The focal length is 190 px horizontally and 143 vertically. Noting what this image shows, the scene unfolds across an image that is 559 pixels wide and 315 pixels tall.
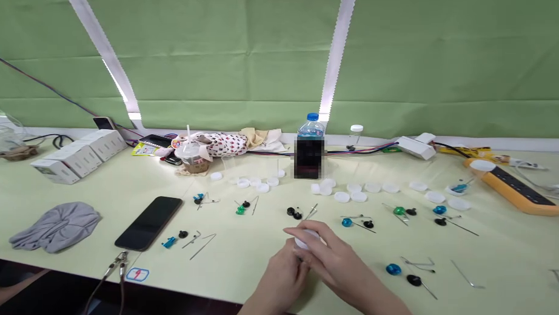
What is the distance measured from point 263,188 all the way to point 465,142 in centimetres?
75.6

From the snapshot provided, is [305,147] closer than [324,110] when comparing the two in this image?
Yes

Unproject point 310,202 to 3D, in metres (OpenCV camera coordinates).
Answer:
(0.076, 0.151, 0.516)

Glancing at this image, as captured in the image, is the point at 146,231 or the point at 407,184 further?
the point at 407,184

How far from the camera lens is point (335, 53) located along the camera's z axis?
0.553m

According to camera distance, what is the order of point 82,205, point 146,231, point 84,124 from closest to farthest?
point 146,231 → point 82,205 → point 84,124

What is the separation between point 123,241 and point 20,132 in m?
1.134

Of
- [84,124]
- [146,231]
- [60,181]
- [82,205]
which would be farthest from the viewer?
[84,124]

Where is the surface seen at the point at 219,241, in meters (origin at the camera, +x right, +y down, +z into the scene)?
(-0.129, 0.237, 0.415)

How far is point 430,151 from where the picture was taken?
65.4 cm

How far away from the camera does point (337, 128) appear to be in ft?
2.271

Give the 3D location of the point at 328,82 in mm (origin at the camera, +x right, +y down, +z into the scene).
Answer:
(151, -312, 613)

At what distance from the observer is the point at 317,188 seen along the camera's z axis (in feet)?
1.758

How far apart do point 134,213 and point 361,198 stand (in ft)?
1.914

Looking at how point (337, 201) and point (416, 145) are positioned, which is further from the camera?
point (416, 145)

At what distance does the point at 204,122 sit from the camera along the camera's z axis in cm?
68.1

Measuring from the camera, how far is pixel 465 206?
53.5 cm

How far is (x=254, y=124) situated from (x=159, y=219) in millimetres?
484

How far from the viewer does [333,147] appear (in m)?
0.740

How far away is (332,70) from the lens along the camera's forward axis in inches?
23.26

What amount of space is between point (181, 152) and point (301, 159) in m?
0.351

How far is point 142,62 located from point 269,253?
818 mm

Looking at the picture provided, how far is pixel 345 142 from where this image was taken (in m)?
0.709
